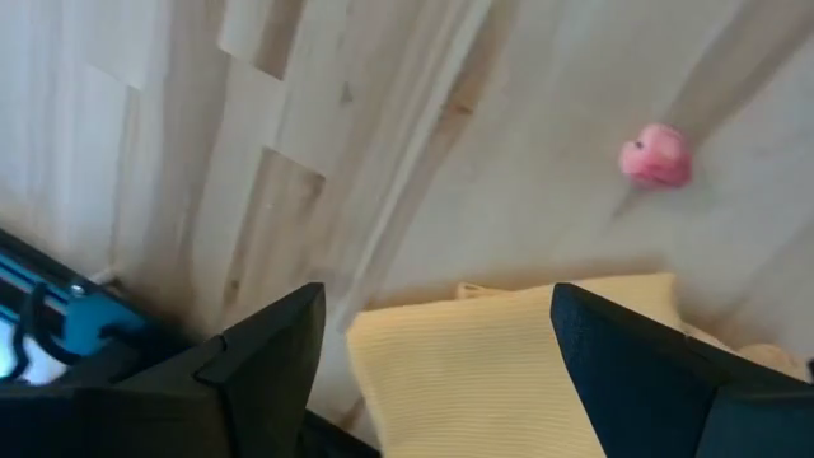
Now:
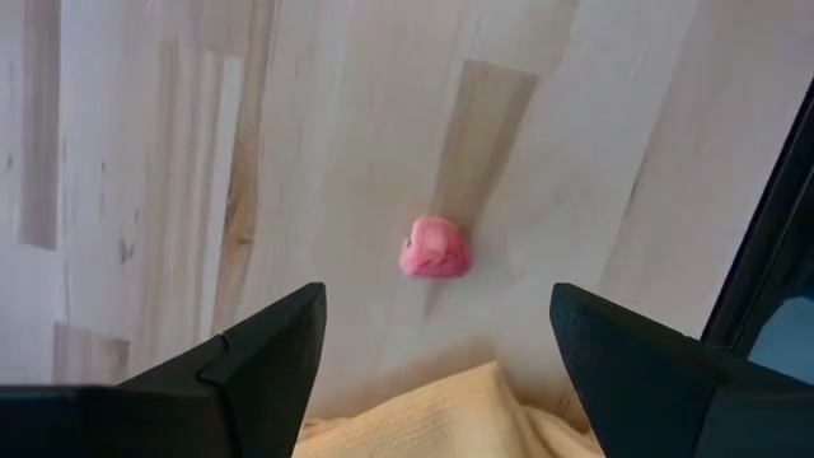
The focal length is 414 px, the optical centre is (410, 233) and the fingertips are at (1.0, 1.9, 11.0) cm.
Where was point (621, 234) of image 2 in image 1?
out of view
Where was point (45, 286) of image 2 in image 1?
[264, 112]
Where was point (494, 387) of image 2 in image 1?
[664, 296]
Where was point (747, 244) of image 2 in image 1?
out of view
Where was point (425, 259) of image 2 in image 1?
[655, 163]
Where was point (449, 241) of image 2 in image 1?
[681, 152]
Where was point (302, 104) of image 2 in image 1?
out of view
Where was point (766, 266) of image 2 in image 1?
out of view
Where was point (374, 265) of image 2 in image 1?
[586, 158]
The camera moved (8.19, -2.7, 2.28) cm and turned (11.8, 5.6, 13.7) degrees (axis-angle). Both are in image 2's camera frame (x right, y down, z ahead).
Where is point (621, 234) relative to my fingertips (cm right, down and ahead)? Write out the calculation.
Match in image 1: out of view, so can't triangulate
Depth ≈ 18.6 cm
Right of the camera = (x − centre x) × depth / focal length = (621 − 410) × 18.6 / 414 = 9.5 cm
Down from the camera = (y − centre y) × depth / focal length = (234 − 233) × 18.6 / 414 = 0.0 cm
Offset = (right, down, depth) − fingertips = (9.5, 0.0, 18.6) − (1.0, 1.9, 11.0) = (8.5, -1.9, 7.6) cm
If I closed now, would that point be between the fingertips? no
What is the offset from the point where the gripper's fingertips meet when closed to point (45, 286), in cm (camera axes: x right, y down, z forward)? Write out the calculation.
Match in image 1: (264, 112)
Lens distortion: small
With the camera's turn undone = (264, 112) rotated by (-11.8, -5.6, -13.7) degrees = (207, 239)
Disparity in x = 207 − 45 = 162 px
Pixels from centre = 207 − 410 = -203 px
Depth = (focal length × move right − pixels from centre × move ahead) / disparity = (414 × 8.19 − (-203) × 2.28) / 162 = (3390.66 − (-462.84)) / 162 = 3853.5 / 162 = 23.8 cm
Right of the camera ≈ -21.3 cm
Down from the camera ≈ 3.1 cm
Offset = (right, down, depth) − fingertips = (-21.3, 3.1, 23.8) − (1.0, 1.9, 11.0) = (-22.3, 1.2, 12.8) cm
If I closed now, would that point be between the fingertips? no
